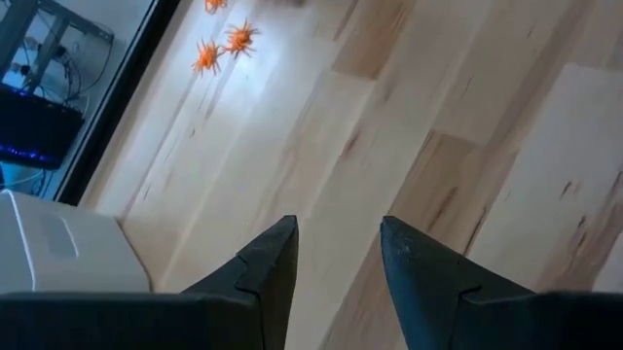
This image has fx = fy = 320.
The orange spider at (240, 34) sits 0.234 meters from the gripper's fingertips.
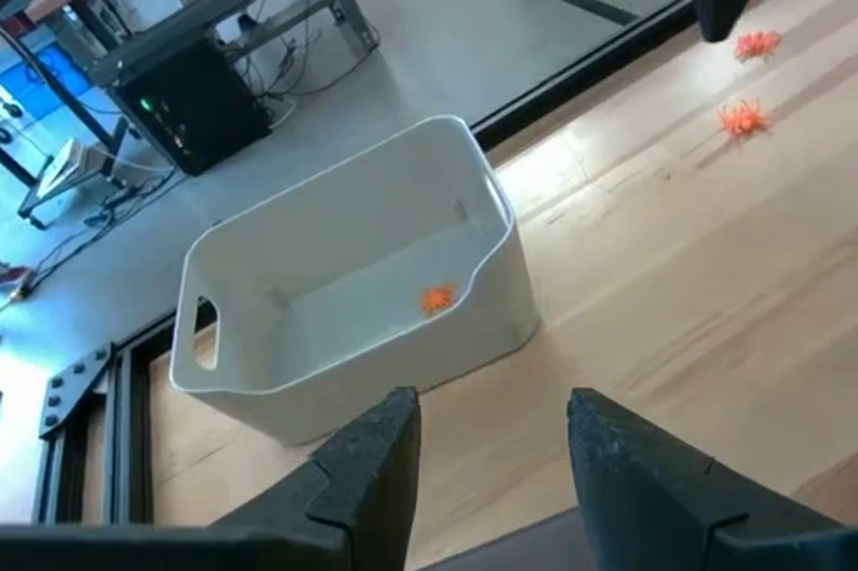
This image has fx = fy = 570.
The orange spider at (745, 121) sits 0.345 meters from the gripper's fingertips.
